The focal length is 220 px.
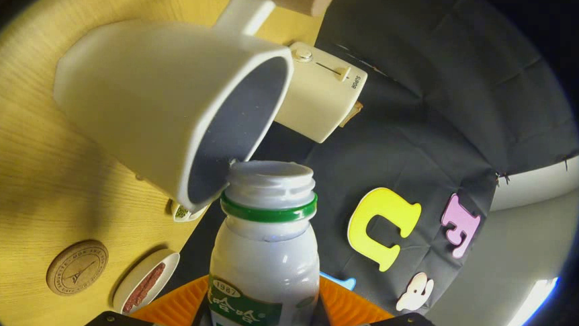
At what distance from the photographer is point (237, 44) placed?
0.051m

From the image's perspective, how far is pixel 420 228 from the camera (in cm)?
81.8

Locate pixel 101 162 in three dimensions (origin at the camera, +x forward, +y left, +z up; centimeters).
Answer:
(11.9, 13.8, 0.6)

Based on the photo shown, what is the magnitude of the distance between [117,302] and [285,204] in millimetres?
313

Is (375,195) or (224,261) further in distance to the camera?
(375,195)

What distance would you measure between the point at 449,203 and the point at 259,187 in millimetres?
1192

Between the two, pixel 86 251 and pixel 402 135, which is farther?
pixel 402 135

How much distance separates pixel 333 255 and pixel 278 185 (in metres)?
0.742

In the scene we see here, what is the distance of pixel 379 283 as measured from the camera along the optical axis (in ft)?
2.356

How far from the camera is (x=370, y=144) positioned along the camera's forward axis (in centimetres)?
84.5

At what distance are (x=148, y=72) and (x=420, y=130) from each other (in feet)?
3.723

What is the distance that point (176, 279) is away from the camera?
1.893 ft

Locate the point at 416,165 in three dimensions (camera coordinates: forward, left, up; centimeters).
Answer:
(88.0, -57.3, 0.9)

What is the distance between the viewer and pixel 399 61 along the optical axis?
84.7 cm

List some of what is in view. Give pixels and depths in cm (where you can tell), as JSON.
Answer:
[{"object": "table", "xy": [24, 167]}, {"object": "round coaster", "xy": [77, 267]}, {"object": "cream toaster", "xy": [323, 97], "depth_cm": 34.7}, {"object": "small white dish", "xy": [145, 281]}, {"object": "bottle", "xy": [264, 268], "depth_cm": 7.7}, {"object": "cup", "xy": [172, 103], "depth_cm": 4.2}]

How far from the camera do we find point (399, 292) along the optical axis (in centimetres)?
72.9

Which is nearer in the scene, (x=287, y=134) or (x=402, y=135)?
(x=287, y=134)

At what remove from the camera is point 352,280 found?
694mm
